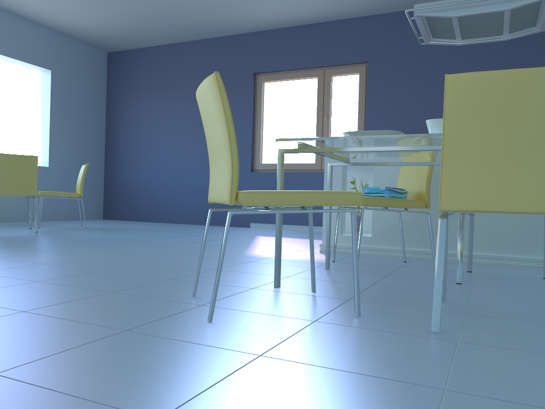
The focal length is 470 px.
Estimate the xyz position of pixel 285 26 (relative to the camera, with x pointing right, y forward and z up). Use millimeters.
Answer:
(154, 5815, 2187)

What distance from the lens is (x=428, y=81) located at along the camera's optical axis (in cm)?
511

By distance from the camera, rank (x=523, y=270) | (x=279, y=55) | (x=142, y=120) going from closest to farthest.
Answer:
(x=523, y=270) → (x=279, y=55) → (x=142, y=120)

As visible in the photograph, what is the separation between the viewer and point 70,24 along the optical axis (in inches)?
234

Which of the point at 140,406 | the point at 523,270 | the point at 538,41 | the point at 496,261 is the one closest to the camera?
the point at 140,406

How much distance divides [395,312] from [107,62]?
6.71m

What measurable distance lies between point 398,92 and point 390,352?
4.57 meters

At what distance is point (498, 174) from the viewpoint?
4.08 feet

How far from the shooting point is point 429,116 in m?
5.10

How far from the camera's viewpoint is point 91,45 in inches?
265

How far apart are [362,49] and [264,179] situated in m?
1.92

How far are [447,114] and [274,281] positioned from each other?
0.94 meters

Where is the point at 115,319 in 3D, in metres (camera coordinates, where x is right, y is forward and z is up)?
(-0.44, 1.32, -0.32)

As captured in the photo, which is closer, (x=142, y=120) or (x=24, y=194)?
(x=24, y=194)

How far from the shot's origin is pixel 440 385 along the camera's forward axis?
905mm

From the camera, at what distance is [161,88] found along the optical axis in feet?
21.8

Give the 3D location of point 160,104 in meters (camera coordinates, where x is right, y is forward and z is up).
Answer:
(-1.58, 6.64, 1.40)

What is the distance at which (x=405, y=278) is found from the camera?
2.24 meters

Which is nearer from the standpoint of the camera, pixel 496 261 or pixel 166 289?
pixel 166 289

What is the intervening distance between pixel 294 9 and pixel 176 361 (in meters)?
4.98

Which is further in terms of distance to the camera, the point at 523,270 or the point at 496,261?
the point at 496,261

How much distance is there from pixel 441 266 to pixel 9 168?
4.05m

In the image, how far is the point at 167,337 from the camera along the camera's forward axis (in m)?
1.16
